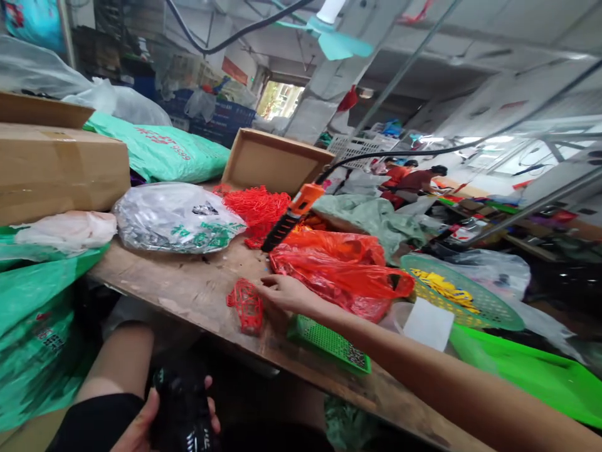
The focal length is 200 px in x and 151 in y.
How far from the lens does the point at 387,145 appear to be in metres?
5.46

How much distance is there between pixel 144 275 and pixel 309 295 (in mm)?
317

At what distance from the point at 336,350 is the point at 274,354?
0.390 ft

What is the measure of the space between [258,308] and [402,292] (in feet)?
0.93

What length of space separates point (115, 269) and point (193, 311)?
0.19 m

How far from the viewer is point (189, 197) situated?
422 millimetres

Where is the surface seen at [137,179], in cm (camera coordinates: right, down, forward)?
(-48.3, -19.1, 48.9)

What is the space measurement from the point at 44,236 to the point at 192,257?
293mm

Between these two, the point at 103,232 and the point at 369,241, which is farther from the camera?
the point at 369,241

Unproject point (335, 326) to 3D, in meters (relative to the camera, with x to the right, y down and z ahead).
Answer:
(0.045, 0.189, 0.312)

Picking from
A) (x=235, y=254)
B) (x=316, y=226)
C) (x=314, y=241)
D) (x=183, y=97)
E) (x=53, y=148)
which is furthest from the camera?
(x=183, y=97)

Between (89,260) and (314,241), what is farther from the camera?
(314,241)

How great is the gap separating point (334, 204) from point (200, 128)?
2.39 metres

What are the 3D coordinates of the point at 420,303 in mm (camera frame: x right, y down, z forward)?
(250, 231, 555)

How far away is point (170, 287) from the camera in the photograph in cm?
33.3

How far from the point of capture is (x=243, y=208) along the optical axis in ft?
1.88

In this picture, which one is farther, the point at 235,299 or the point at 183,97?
the point at 183,97

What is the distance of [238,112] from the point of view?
2220 millimetres

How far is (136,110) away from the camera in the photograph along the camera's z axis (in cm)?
71.3

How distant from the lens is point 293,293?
0.34 metres

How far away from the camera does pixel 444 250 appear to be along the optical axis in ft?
3.78

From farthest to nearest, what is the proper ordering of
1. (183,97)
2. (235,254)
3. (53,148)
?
(183,97) > (235,254) > (53,148)

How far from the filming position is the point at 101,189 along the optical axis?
35.7 cm
